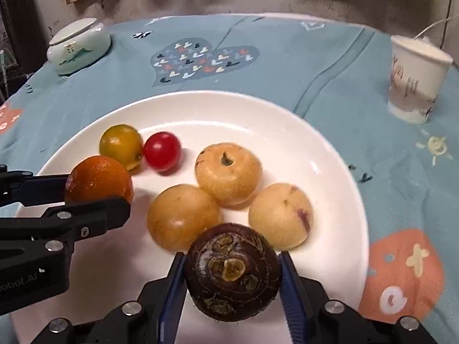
With x set to the large dark brown fruit seen at column 231, row 270's center column, would img[:, :x] contain the red tomato seen at column 161, row 147's center?
yes
If the camera faces along -z, as in OpenGL, which would have the smaller z coordinate, the large dark brown fruit seen at column 231, row 270 or the red tomato seen at column 161, row 147?
the red tomato
In image pixels, stepping by dx = x of the large dark brown fruit seen at column 231, row 270 minus x of the red tomato seen at column 161, row 147 moves you which way, right or left?
right
To get the large dark brown fruit seen at column 231, row 270 sharp after focusing on the red tomato seen at column 161, row 147, would the focus have to move farther out?
no
